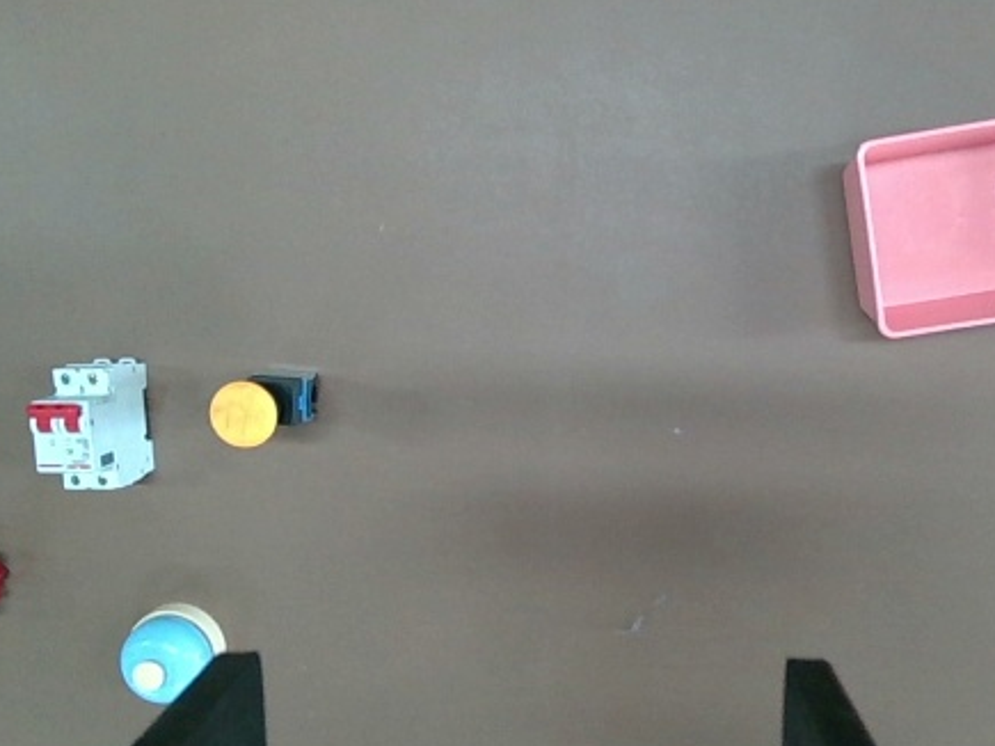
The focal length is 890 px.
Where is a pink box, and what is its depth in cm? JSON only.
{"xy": [984, 223], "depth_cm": 54.6}
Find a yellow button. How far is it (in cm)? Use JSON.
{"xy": [243, 410], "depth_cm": 50.7}
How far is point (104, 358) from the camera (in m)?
0.586
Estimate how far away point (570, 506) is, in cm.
58.4
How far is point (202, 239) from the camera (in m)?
0.572
